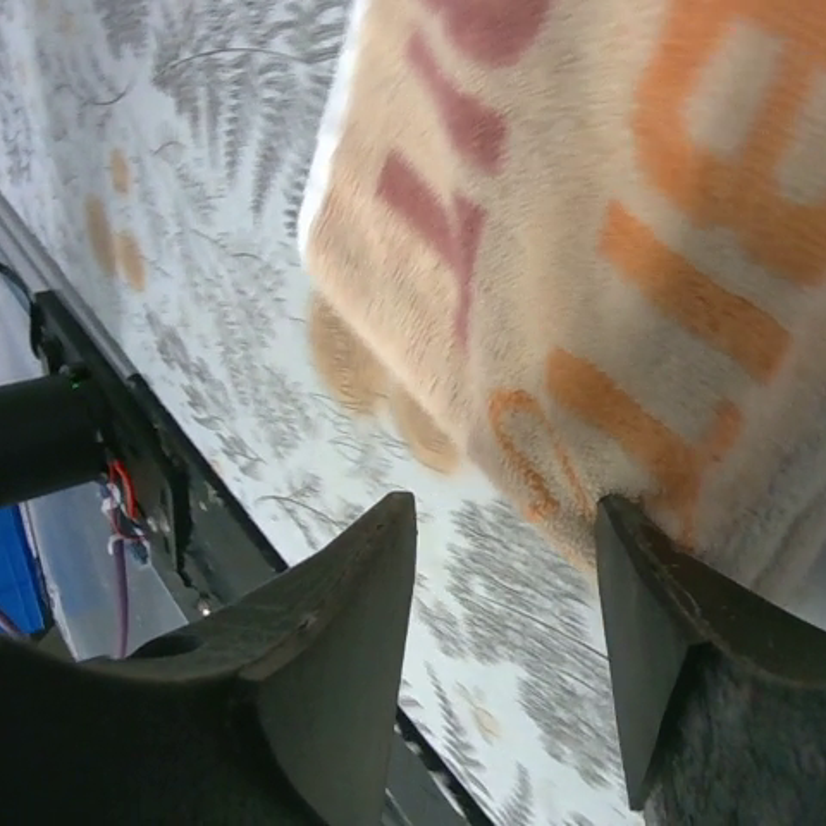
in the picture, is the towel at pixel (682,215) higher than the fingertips Yes.
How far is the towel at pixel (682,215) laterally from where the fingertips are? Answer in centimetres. Approximately 3.0 centimetres to the right.
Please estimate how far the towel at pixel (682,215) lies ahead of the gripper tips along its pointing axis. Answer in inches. Estimated 1.0 inches.
